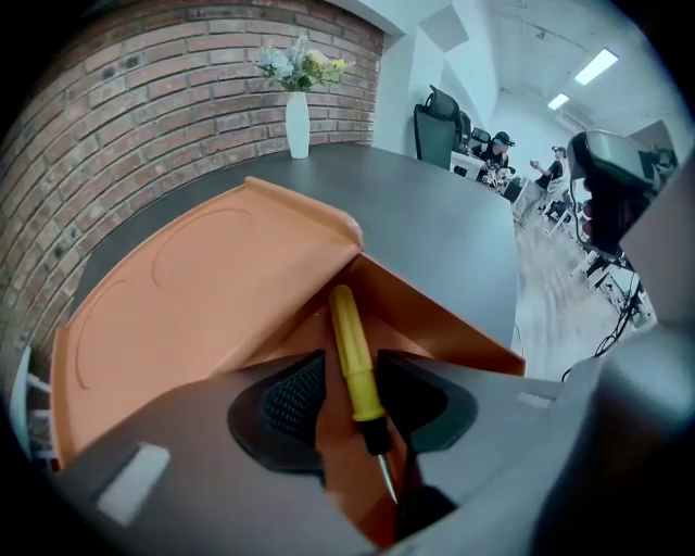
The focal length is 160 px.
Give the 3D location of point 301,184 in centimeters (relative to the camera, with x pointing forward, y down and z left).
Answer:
(30.9, -19.5, 10.0)

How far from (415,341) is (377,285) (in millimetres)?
57

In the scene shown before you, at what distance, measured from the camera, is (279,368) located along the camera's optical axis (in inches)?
2.61

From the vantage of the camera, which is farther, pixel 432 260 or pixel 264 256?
pixel 432 260

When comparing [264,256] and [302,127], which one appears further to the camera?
[302,127]

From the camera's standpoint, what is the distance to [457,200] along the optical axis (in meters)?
0.329

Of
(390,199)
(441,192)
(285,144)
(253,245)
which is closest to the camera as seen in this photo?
(253,245)

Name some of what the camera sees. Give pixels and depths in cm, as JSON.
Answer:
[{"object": "screwdriver", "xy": [355, 352], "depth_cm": 9.7}]

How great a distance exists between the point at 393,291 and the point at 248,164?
608 mm

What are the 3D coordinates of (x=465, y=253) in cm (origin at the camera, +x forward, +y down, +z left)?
(20.3, -3.3, -16.6)

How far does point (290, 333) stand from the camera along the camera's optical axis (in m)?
0.109

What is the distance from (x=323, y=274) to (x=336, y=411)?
10.4 centimetres

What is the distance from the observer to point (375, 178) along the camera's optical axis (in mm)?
354

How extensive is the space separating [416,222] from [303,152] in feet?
1.490

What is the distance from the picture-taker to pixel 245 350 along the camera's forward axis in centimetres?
6.3

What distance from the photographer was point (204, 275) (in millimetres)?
77

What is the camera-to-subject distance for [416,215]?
25.5 cm

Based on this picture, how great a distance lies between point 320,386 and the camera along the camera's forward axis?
3.33 inches
